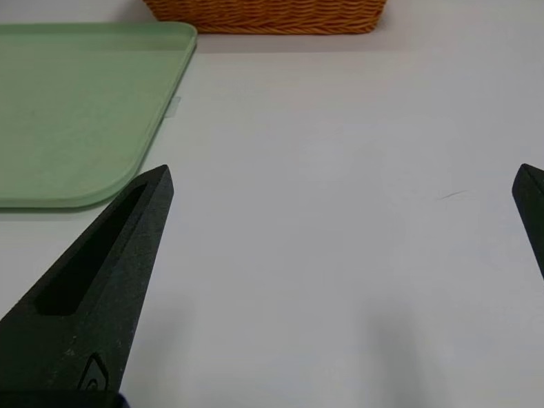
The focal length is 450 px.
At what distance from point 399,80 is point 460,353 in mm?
243

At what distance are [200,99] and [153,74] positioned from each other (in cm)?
6.0

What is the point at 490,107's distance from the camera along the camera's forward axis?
0.329 m

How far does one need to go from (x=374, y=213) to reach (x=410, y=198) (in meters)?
0.027

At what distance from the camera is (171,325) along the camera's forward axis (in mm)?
212

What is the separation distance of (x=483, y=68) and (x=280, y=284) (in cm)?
28.3

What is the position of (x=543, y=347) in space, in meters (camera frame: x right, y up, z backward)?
(0.120, -0.063, -0.190)

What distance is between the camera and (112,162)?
0.989 feet

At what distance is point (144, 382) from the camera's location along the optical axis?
19.3cm

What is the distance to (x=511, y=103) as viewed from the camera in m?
0.332

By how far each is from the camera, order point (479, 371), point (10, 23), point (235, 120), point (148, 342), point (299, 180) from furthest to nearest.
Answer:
1. point (10, 23)
2. point (235, 120)
3. point (299, 180)
4. point (148, 342)
5. point (479, 371)

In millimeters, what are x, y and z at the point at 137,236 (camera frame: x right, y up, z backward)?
(-28, -7, -96)

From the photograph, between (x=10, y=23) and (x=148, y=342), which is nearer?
(x=148, y=342)

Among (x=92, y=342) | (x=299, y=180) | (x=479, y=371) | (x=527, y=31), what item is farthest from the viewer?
(x=527, y=31)

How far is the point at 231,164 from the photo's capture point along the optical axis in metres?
0.296

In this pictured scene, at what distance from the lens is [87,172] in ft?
0.970

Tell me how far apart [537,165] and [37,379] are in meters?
0.300

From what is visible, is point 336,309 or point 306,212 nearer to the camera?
point 336,309

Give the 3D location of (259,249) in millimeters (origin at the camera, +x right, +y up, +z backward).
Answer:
(-6, -24, -241)

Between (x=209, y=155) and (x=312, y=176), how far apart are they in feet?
0.237

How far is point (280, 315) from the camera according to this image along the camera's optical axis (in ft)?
0.693

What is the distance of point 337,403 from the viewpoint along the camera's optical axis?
0.180m
